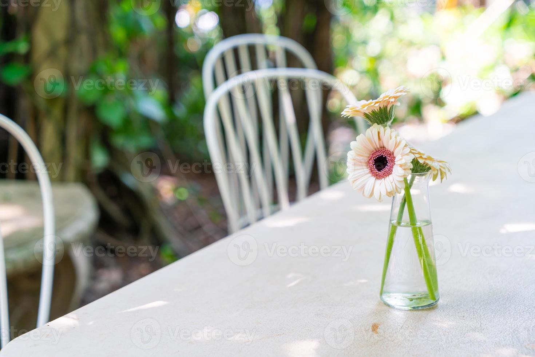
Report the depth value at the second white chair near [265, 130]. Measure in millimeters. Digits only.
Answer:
1854
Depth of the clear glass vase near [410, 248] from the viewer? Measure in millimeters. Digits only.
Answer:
996
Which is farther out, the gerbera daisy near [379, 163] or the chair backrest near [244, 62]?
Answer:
chair backrest
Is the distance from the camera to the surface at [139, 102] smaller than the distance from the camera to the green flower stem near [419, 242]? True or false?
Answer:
false
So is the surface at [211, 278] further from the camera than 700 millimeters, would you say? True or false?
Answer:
true
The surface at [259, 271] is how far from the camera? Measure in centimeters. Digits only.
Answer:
114.5
